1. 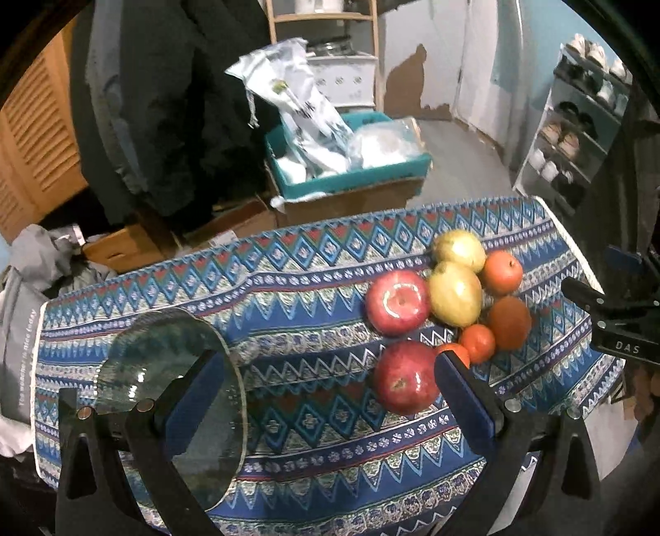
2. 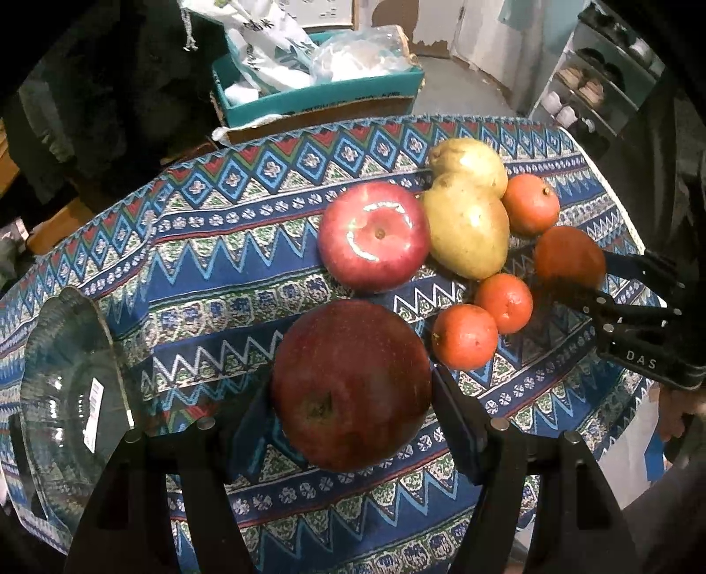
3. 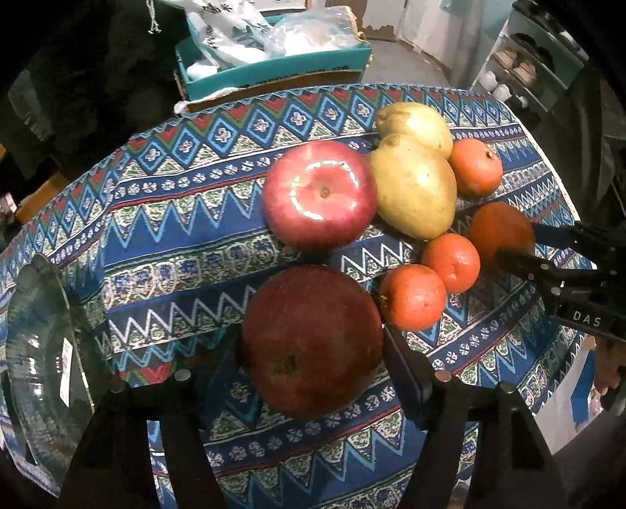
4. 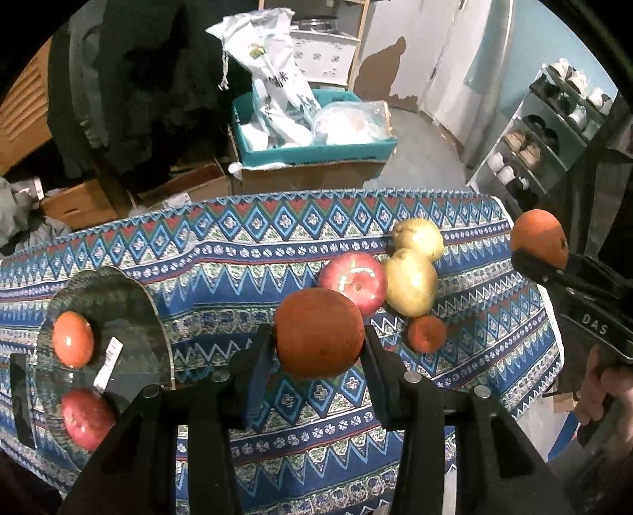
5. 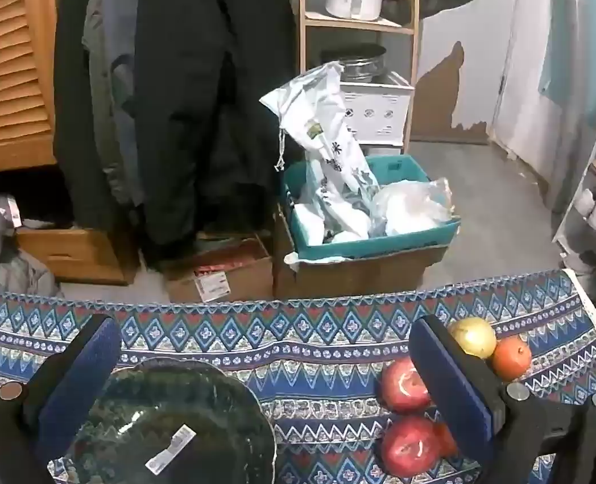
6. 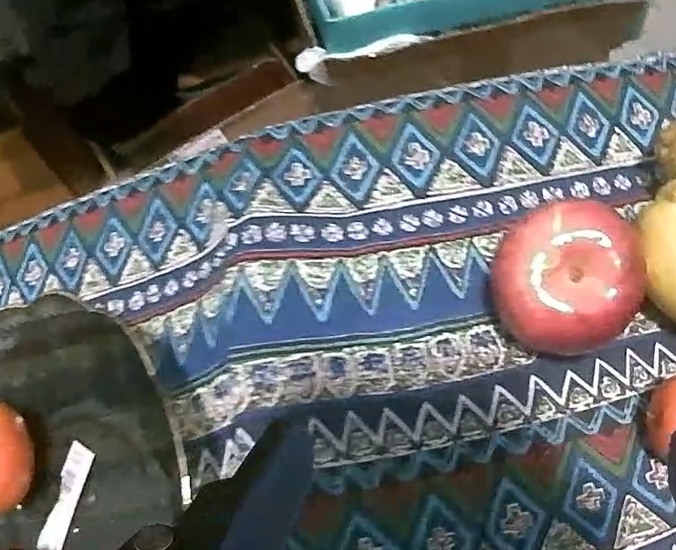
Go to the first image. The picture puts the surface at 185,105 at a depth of 355 millimeters.
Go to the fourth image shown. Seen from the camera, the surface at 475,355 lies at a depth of 270 millimeters.
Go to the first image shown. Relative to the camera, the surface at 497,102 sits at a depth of 1058 millimeters.
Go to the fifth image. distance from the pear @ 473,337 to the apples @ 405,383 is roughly 124 millimeters
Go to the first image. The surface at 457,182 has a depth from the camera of 1035 millimeters.
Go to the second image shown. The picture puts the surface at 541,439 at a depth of 64 millimeters.
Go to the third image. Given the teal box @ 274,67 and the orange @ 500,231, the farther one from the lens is the teal box.
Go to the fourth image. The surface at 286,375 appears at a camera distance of 221 millimeters.
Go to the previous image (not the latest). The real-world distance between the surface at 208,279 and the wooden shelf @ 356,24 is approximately 704 millimeters.
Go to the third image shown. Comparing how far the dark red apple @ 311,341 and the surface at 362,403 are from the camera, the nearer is the dark red apple @ 311,341.
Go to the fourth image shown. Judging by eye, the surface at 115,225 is 253 millimeters from the camera.
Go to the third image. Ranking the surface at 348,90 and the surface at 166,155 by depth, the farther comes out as the surface at 348,90.
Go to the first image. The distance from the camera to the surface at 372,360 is 265 millimeters.
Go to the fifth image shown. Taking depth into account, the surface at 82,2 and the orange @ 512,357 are 893 millimeters apart.
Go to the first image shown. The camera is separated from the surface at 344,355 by 265 millimeters.
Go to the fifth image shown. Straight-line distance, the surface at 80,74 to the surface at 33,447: 641 millimeters.
